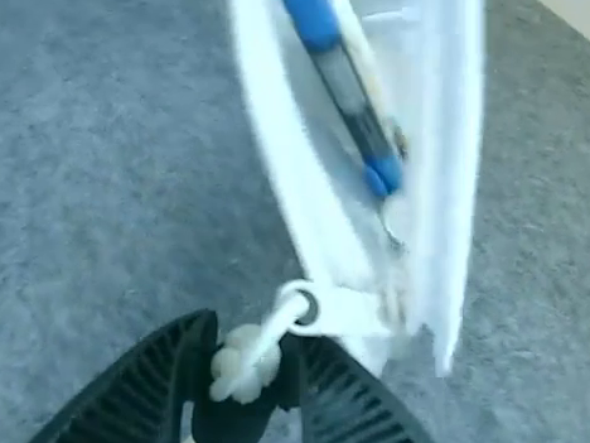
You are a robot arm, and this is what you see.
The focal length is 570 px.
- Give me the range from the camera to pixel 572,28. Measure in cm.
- 47.8 cm.
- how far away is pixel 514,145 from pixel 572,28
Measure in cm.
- 17.6 cm.
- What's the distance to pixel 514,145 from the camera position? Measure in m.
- 0.372 m.
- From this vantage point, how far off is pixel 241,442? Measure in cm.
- 12.0 cm.
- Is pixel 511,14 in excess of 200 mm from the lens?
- Yep.
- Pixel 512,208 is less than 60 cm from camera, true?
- Yep.
